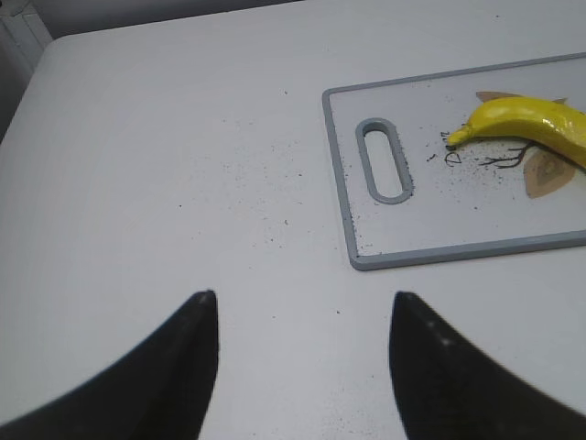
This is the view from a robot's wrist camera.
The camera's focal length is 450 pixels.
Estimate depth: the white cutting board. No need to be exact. About 39 cm
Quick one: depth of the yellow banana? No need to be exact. About 39 cm
